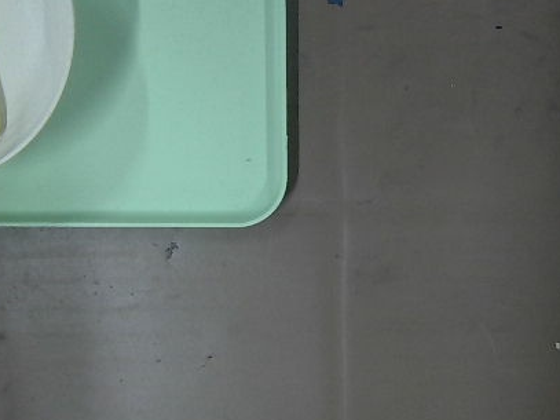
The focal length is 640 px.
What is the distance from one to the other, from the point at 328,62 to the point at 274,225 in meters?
0.116

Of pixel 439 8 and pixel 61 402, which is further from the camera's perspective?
pixel 61 402

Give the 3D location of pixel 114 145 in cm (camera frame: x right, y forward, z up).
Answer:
(-11.1, 44.8, 4.3)

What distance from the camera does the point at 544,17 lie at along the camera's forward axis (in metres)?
0.417

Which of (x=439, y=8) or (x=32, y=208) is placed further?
(x=32, y=208)

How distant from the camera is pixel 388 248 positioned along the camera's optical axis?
0.446 m

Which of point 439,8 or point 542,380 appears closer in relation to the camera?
point 439,8

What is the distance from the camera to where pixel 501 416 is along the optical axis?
1.500 feet

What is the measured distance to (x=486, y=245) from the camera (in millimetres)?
441

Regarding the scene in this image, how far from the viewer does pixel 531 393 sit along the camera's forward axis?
1.486 feet

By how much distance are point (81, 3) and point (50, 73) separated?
0.050 meters

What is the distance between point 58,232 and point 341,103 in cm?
21.5

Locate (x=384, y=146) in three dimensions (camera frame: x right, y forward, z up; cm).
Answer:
(7.2, 43.6, 4.3)

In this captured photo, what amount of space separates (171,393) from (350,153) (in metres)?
0.217

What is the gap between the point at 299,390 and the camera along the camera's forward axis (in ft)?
1.524

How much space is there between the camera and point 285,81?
1.421 ft

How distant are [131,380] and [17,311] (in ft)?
0.307

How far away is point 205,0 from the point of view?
0.432 meters

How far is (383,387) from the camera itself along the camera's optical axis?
46.0 centimetres

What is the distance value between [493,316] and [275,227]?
6.66 inches

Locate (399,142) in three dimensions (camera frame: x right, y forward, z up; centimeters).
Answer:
(8.2, 43.5, 4.6)
